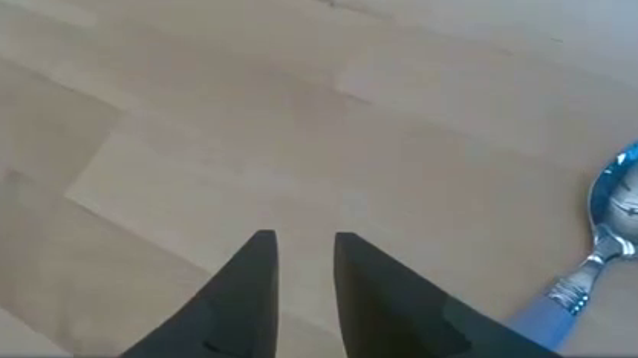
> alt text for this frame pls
Dark gripper fingers over a pale wood surface, with a shiny metal spoon partly cut off at the right edge.
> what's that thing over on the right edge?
It's a metal spoon with a bluish-lilac handle, partly out of frame.
> Depth-wise, the spot at (416, 318) or the spot at (576, 104): which comes first?
Closer: the spot at (416, 318)
> What is the distance between the camera and the lilac-handled spoon seen at (637, 211)? No need to be exact.
17 cm, roughly.
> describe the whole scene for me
The camera looks down at a light wood surface with visible plank seams, mostly empty. Two dark gripper fingers come in from the bottom with a gap between them. A metal spoon with a bluish-lilac handle lies at the right, its bowl cut off by the edge of the frame.
> What's the camera's distance to the spot at (279, 164)? No need to be exact.
Somewhere near 20 cm.
> From where this photo was taken, how far away is the spot at (139, 71)? No need to be exact.
23 cm, roughly.
